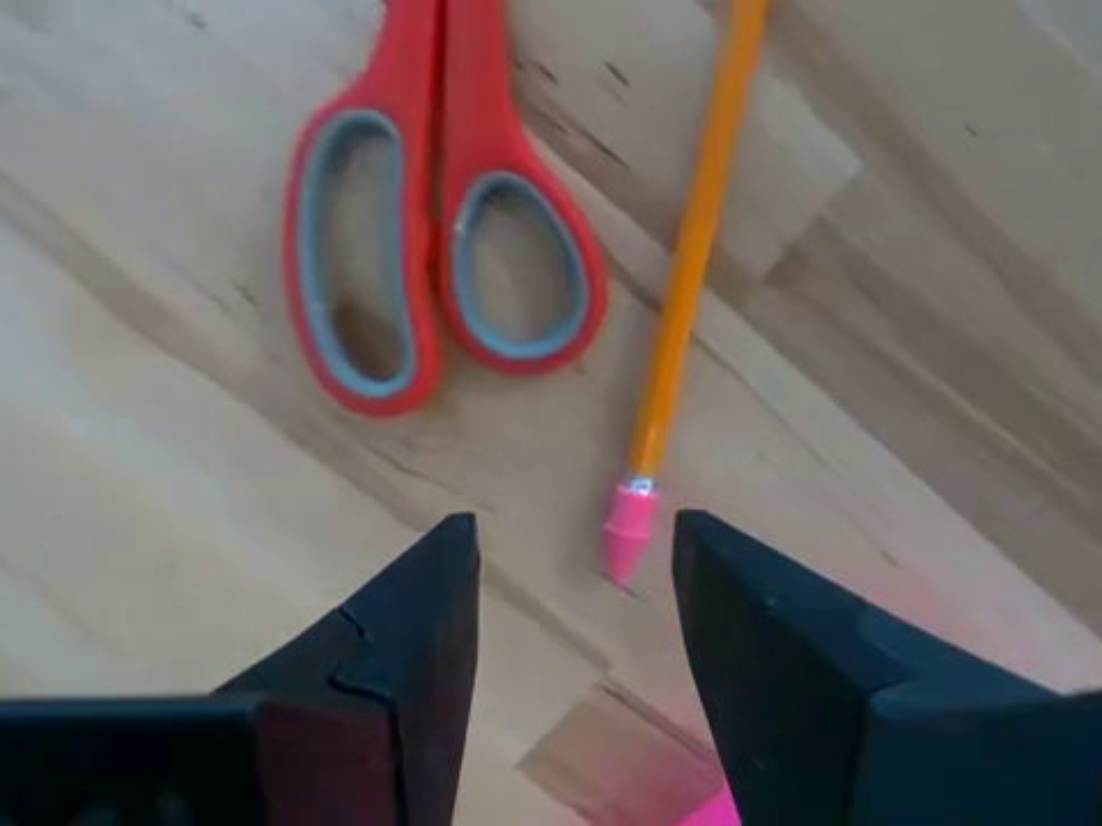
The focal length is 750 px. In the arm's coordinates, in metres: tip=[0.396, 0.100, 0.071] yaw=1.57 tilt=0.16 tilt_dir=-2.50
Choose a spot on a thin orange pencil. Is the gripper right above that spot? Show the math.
Thin orange pencil: at (627, 528)
Where the gripper would land: (590, 421)
Gap right in the picture ≈ 0.010 m
Gap up in the picture ≈ -0.027 m
Picture right, in the arm's axes = (cos(yaw), sin(yaw)) = (cos(1.57), sin(1.57)) = (0.001, 1.000)
Picture up, in the arm's axes = (-sin(yaw), cos(yaw)) = (-1.000, 0.001)
Move = gap right * picture right + gap up * picture up = 0.010 * (0.001, 1.000) + (-0.027) * (-1.000, 0.001) = (0.027, 0.010) m
New position = tip + move = (0.396, 0.100) + (0.027, 0.010) = (0.423, 0.110) m
Length of the move = sqrt(0.027^2 + 0.010^2) = 0.029 m
Lined up (within 0.02 m)? 0.029 >= 0.02, so no
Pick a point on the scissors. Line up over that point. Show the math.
Scissors: at (428, 99)
Where the gripper would land: (590, 421)
Gap right in the picture ≈ -0.037 m
Gap up in the picture ≈ 0.073 m
Picture right, in the arm's axes = (cos(yaw), sin(yaw)) = (cos(1.57), sin(1.57)) = (0.001, 1.000)
Picture up, in the arm's axes = (-sin(yaw), cos(yaw)) = (-1.000, 0.001)
Move = gap right * picture right + gap up * picture up = -0.037 * (0.001, 1.000) + 0.073 * (-1.000, 0.001) = (-0.073, -0.037) m
New position = tip + move = (0.396, 0.100) + (-0.073, -0.037) = (0.323, 0.063) m
Length of the move = sqrt((-0.073)^2 + (-0.037)^2) = 0.082 m
Lined up before moving (within 0.02 m)? 0.082 >= 0.02, so no
